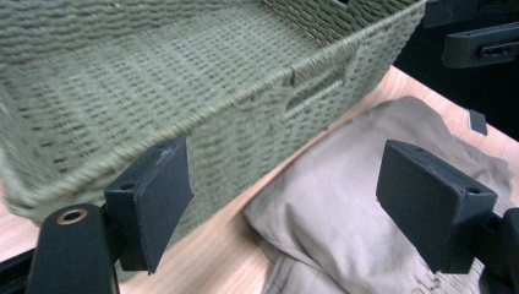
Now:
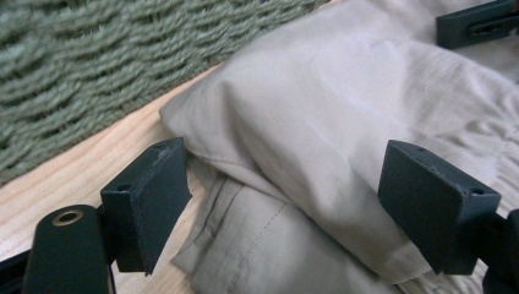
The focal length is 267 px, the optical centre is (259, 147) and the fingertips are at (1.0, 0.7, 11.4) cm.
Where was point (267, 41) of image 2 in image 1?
[303, 166]
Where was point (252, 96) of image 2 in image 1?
[302, 210]
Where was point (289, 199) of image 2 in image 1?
[323, 269]
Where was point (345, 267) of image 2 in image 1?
out of view
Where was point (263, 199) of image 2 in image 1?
[309, 269]
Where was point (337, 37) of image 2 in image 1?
[344, 156]
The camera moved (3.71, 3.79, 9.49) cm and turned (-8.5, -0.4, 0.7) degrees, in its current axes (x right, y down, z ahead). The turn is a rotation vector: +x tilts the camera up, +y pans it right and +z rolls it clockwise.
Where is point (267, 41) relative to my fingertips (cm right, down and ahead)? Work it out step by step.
In image 1: (303, 166)
Lens distortion: small
With the camera's turn undone = (303, 166) rotated by (8.5, 0.4, -0.7) degrees = (305, 126)
Parallax in y = 126 − 41 = 85 px
Pixels from centre = 126 − 147 = -21 px
Depth = (focal length × move down − pixels from centre × move ahead) / parallax = (267 × 3.79 − (-21) × 9.49) / 85 = (1011.93 − (-199.29)) / 85 = 1211.22 / 85 = 14.2 cm
Right of the camera = (x − centre x) × depth / focal length = (267 − 259) × 14.2 / 267 = 0.4 cm
Down from the camera = (y − centre y) × depth / focal length = (41 − 147) × 14.2 / 267 = -5.6 cm
Offset = (right, down, depth) − fingertips = (0.4, -5.6, 14.2) − (1.0, 0.7, 11.4) = (-0.6, -6.3, 2.8) cm
Would closing now pinch that exact spot? no
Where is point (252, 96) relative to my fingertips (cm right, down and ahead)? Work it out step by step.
In image 1: (302, 210)
Lens distortion: small
With the camera's turn undone = (302, 210) rotated by (8.5, 0.4, -0.7) degrees = (303, 169)
Parallax in y = 169 − 96 = 73 px
Pixels from centre = 169 − 147 = 22 px
Depth = (focal length × move down − pixels from centre × move ahead) / parallax = (267 × 3.79 − 22 × 9.49) / 73 = (1011.93 − 208.78) / 73 = 803.15 / 73 = 11.0 cm
Right of the camera = (x − centre x) × depth / focal length = (252 − 259) × 11.0 / 267 = -0.3 cm
Down from the camera = (y − centre y) × depth / focal length = (96 − 147) × 11.0 / 267 = -2.1 cm
Offset = (right, down, depth) − fingertips = (-0.3, -2.1, 11.0) − (1.0, 0.7, 11.4) = (-1.3, -2.8, -0.4) cm
Would closing now pinch that exact spot? no
